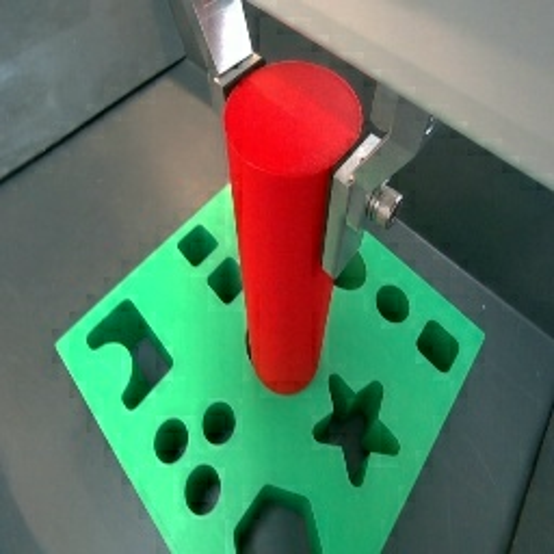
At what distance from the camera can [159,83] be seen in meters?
0.48

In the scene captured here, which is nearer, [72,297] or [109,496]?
[109,496]

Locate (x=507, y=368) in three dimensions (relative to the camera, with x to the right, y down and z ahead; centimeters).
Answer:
(21.2, 6.2, 29.9)

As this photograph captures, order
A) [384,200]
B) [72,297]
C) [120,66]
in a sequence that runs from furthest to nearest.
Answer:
[120,66] > [72,297] > [384,200]

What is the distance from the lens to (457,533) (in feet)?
0.80

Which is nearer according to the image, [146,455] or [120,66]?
[146,455]

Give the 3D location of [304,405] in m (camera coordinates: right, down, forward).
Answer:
(0.023, 0.067, 0.232)

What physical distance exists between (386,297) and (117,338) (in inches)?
8.94

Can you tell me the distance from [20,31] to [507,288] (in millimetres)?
567

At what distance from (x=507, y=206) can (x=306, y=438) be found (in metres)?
0.23

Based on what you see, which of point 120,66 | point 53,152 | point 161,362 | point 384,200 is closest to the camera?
point 384,200

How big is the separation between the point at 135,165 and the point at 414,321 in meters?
0.33

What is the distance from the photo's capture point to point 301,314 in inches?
6.37

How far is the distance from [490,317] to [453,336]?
0.10m

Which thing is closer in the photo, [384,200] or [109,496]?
[384,200]

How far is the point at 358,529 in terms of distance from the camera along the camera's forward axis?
20.1cm

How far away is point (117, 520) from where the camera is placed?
244 mm

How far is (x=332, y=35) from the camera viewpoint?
0.272ft

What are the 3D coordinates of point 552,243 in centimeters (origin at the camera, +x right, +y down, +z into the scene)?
(23.6, -2.1, 27.9)

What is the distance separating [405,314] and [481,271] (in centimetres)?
12.1

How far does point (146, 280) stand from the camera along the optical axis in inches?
10.83

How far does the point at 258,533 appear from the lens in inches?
9.43

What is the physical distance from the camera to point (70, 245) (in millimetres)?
351
